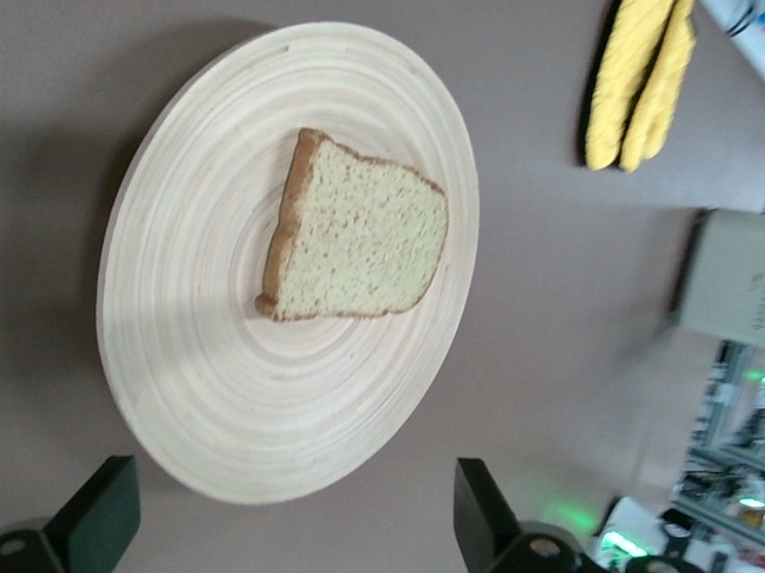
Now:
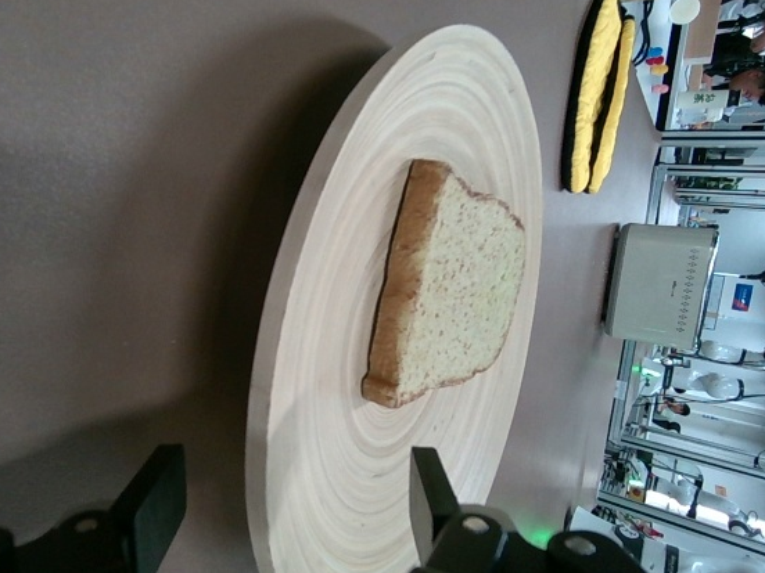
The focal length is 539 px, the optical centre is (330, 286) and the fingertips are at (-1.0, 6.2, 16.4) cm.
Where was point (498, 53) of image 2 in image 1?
[381, 41]
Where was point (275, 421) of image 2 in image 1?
[125, 310]
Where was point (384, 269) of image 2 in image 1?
[278, 214]
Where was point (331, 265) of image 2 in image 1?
[202, 203]
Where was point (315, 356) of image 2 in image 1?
[189, 269]
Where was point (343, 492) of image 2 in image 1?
[231, 381]
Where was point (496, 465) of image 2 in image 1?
[422, 401]
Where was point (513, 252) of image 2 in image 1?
[430, 212]
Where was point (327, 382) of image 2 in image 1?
[209, 293]
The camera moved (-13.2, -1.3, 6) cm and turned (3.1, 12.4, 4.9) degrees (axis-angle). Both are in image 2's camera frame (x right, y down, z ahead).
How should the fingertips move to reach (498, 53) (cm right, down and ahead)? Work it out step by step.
In image 1: (381, 41)
Lens distortion: small
Without the rotation = (381, 41) rotated by (-3.1, -12.4, -4.9) degrees = (245, 75)
Disparity in x = 245 - 498 = -253 px
Pixels from centre = 245 - 330 = -85 px
Depth = (focal length * move right - pixels from centre * move ahead) / disparity = (539 * (-13.2) - (-85) * 6) / (-253) = (-7114.8 - (-510)) / (-253) = -6604.8 / (-253) = 26.1 cm
Right of the camera = (x - centre x) * depth / focal length = (498 - 330) * 26.1 / 539 = 8.1 cm
Down from the camera = (y - centre y) * depth / focal length = (53 - 286) * 26.1 / 539 = -11.3 cm
From the fingertips = (right, down, depth) - fingertips = (8.1, -11.3, 26.1) - (-1.0, 6.2, 16.4) = (9.1, -17.5, 9.7) cm
Between the fingers? no
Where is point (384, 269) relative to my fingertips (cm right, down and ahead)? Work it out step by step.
In image 1: (278, 214)
Lens distortion: small
Without the rotation = (278, 214) rotated by (-3.1, -12.4, -4.9) degrees = (151, 251)
Disparity in x = 151 - 384 = -233 px
Pixels from centre = 151 - 330 = -179 px
Depth = (focal length * move right - pixels from centre * move ahead) / disparity = (539 * (-13.2) - (-179) * 6) / (-233) = (-7114.8 - (-1074)) / (-233) = -6040.8 / (-233) = 25.9 cm
Right of the camera = (x - centre x) * depth / focal length = (384 - 330) * 25.9 / 539 = 2.6 cm
Down from the camera = (y - centre y) * depth / focal length = (269 - 286) * 25.9 / 539 = -0.8 cm
From the fingertips = (right, down, depth) - fingertips = (2.6, -0.8, 25.9) - (-1.0, 6.2, 16.4) = (3.6, -7.0, 9.5) cm
Between the fingers? no
